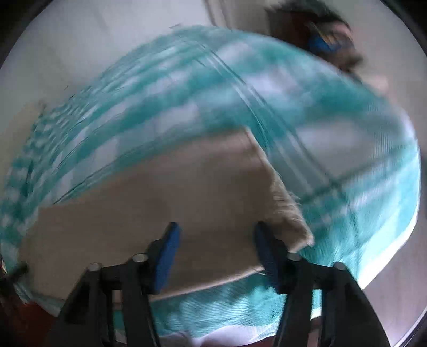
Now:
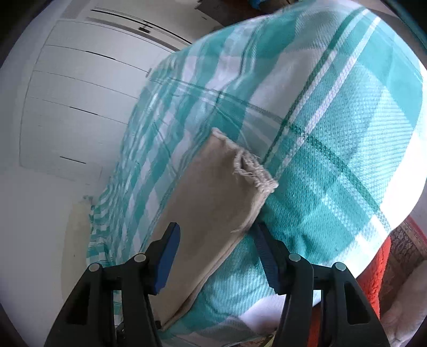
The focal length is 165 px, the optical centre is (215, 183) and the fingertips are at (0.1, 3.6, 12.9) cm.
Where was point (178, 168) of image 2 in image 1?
[162, 133]
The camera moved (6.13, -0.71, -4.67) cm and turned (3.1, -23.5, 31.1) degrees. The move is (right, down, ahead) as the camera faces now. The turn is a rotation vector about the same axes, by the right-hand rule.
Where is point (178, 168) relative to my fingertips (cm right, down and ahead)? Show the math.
Match in image 1: (162, 133)
Lens distortion: too large to triangulate
Depth by eye ≈ 29.1 cm
Right of the camera ≈ -6.6 cm
Down from the camera ≈ -2.8 cm
Offset = (right, down, depth) - fingertips = (-6.6, -2.8, 29.1) - (0.1, 3.6, 12.9) = (-6.7, -6.4, 16.2) cm
Would closing now pinch that exact spot? no
